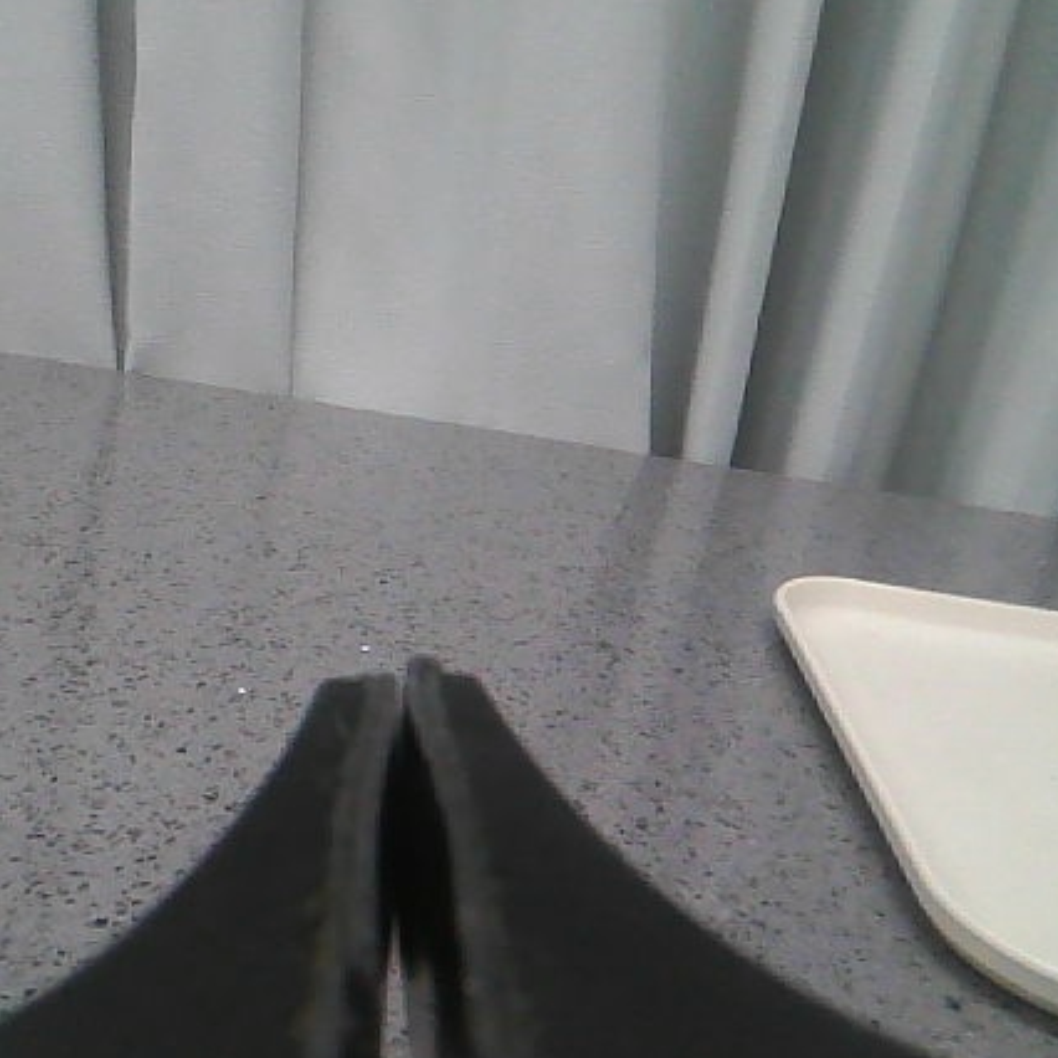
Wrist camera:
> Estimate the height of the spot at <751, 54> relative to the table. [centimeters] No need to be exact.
20 centimetres
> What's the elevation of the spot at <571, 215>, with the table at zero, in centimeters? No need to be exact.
11 centimetres
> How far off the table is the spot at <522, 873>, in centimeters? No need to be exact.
12 centimetres
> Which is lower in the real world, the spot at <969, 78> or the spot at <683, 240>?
the spot at <683, 240>
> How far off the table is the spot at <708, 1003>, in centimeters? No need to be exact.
12 centimetres
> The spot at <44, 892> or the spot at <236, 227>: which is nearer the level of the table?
the spot at <44, 892>
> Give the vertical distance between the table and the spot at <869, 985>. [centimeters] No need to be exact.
0 centimetres
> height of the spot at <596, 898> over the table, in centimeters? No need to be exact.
12 centimetres
